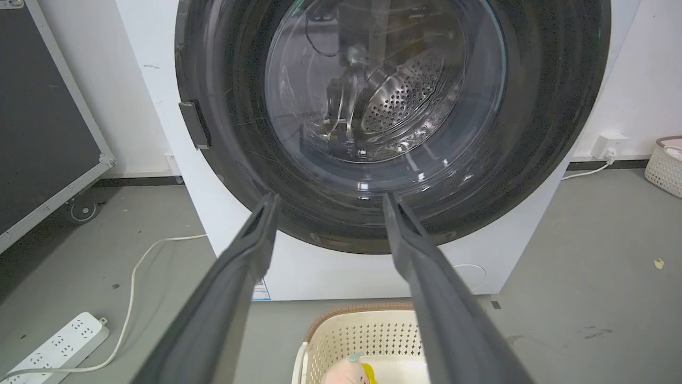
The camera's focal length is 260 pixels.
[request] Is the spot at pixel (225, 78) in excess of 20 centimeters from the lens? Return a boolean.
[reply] True
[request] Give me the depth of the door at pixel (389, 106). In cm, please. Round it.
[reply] 38
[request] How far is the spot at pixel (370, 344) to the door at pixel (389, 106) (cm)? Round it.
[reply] 43
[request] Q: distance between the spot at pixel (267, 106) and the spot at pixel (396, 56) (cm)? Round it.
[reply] 18
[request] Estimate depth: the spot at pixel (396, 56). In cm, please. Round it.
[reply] 34
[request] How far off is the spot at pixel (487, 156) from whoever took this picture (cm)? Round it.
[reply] 36
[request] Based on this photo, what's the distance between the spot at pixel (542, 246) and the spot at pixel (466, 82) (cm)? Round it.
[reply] 62
